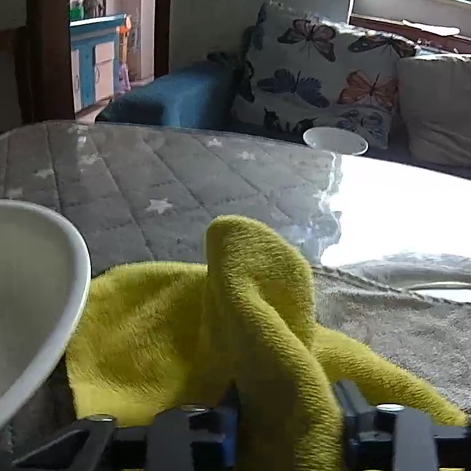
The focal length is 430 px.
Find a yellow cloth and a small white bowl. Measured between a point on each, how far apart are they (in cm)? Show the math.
Yellow cloth: pixel (163, 336), depth ≈ 18.2 cm
Small white bowl: pixel (320, 136), depth ≈ 132.4 cm
Difference in the image plane ≈ 50.9 cm
Depth difference = 132.4 - 18.2 = 114.2 cm
Total distance = sqrt(difference in the image plane^2 + depth difference^2) = sqrt(50.9^2 + 114.2^2) = 125.0 cm
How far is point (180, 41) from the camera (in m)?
1.63
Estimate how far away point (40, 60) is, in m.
1.73
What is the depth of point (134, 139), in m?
0.45
